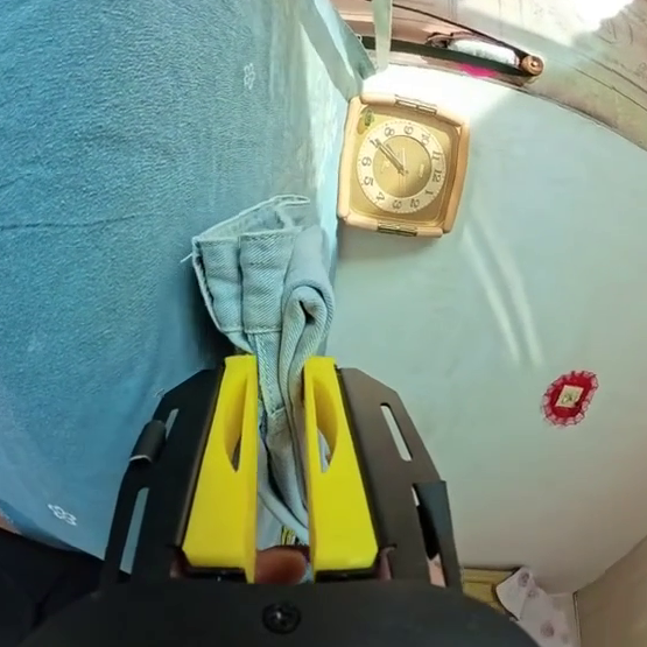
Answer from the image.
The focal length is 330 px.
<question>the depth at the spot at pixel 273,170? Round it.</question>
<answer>0.39 meters</answer>
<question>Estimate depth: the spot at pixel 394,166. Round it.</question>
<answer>1.04 meters</answer>
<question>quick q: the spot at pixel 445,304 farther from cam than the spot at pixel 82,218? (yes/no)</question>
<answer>Yes</answer>
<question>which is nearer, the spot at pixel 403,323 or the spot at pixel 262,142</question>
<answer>The spot at pixel 262,142</answer>
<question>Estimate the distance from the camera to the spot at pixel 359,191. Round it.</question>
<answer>1.06 meters</answer>
